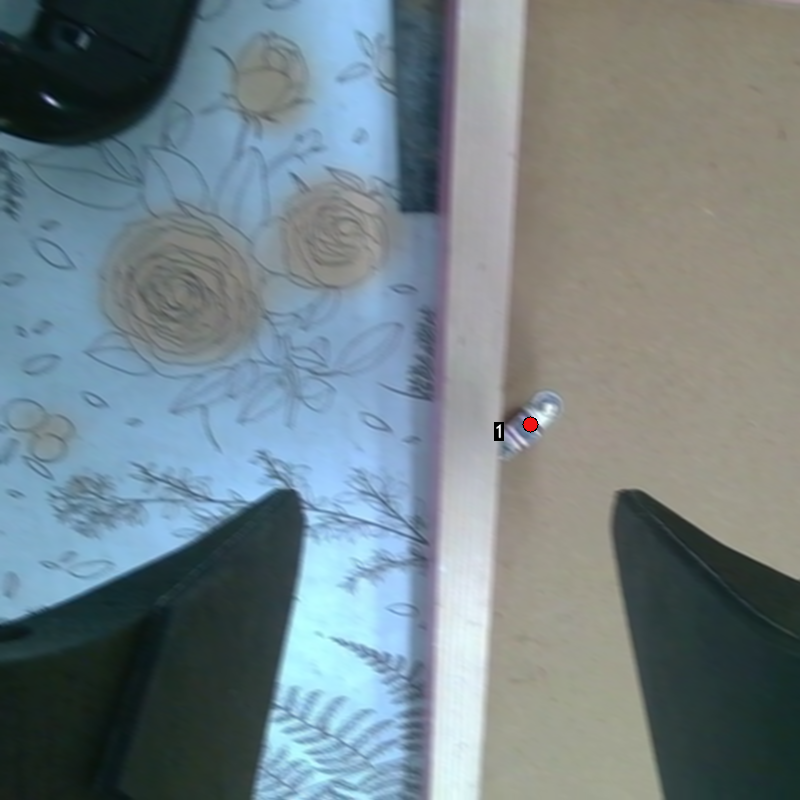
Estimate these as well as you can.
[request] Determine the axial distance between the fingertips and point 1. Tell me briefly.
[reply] 0.046 metres in the pointing direction.
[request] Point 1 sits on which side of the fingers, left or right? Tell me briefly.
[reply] Point 1? right.
